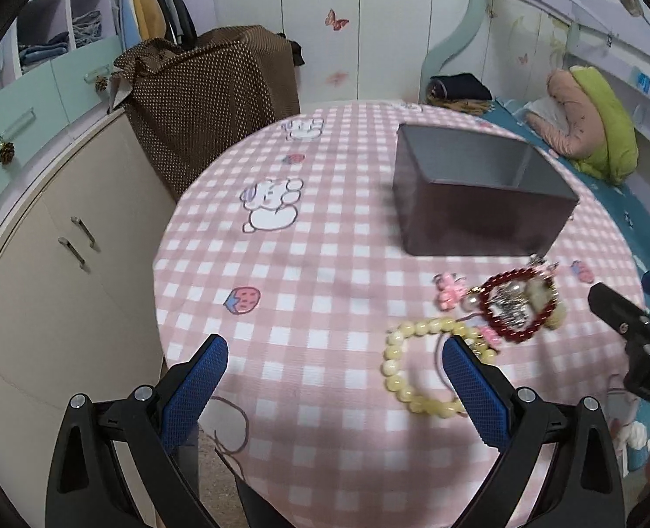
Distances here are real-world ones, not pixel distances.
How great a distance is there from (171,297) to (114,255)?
632 millimetres

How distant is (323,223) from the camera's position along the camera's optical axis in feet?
0.732

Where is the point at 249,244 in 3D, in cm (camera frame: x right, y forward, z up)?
(-6.1, 21.4, 1.6)

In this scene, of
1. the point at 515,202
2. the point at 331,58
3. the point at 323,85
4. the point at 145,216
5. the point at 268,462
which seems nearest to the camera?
the point at 268,462

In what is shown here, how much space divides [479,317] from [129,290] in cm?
84.5

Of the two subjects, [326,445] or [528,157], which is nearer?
[326,445]

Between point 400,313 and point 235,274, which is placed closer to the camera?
point 400,313

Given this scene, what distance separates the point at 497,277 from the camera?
171mm

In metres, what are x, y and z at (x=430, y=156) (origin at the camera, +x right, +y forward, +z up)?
(0.097, 0.222, 0.100)

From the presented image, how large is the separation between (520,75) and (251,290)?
2.001 m

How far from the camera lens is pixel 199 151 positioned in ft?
2.516

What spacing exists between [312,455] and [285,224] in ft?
0.574

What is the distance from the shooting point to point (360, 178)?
26.2 cm

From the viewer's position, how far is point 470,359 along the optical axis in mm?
85

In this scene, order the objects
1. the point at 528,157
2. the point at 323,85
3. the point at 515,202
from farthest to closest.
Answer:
the point at 323,85
the point at 528,157
the point at 515,202

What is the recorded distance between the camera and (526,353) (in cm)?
13.6

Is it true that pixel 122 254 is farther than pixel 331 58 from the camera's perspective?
No

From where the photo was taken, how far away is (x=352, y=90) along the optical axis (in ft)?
4.209

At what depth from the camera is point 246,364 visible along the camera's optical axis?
5.93 inches

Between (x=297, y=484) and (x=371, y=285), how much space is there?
0.442ft

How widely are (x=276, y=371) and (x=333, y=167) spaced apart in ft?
0.708

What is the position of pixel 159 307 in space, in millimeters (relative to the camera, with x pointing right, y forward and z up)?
(-129, 179, -34)

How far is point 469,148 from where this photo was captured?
0.208m
